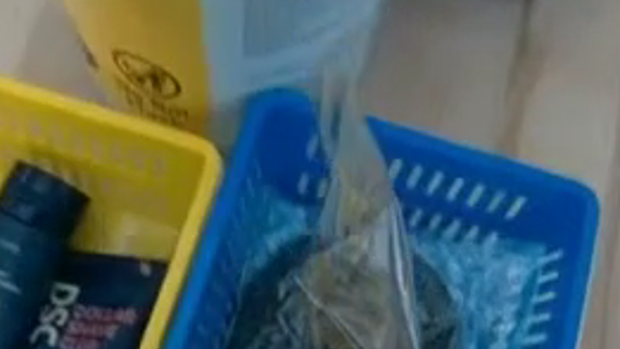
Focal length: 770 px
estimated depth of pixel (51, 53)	30.4 centimetres.
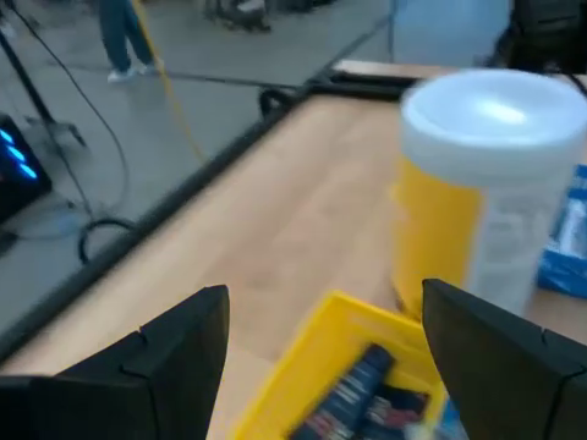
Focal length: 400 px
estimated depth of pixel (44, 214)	214.4 centimetres.
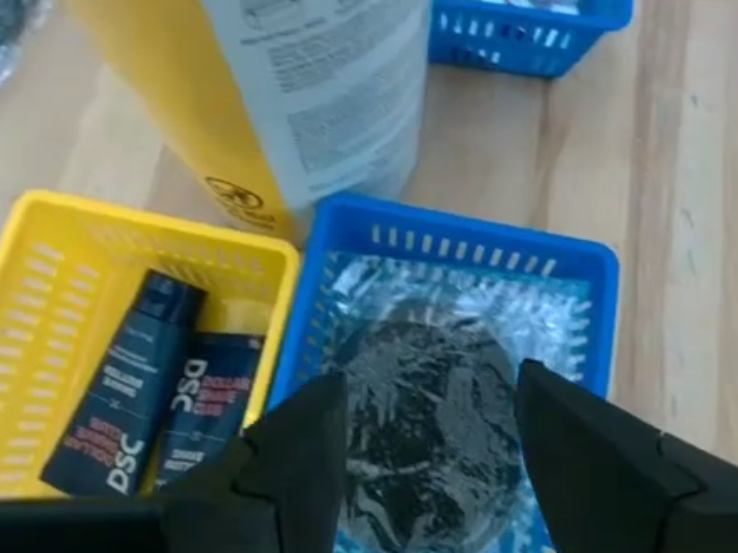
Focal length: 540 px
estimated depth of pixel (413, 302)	22.7 centimetres.
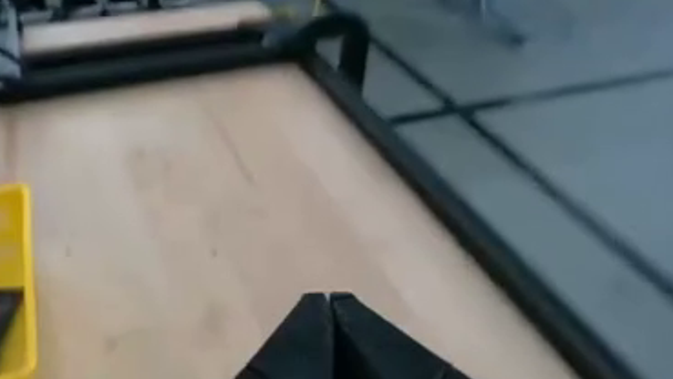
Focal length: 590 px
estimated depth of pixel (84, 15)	195.1 centimetres.
